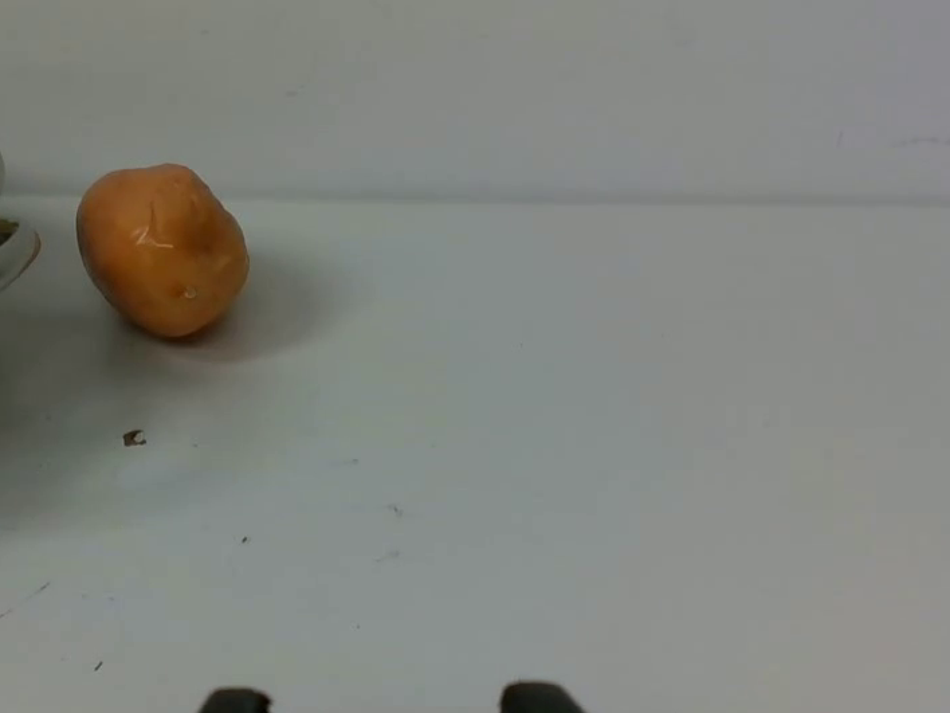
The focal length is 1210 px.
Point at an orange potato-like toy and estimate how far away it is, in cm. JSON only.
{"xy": [165, 261], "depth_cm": 44.5}
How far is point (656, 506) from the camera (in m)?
0.384
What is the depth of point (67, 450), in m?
0.427
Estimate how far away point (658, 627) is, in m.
0.341
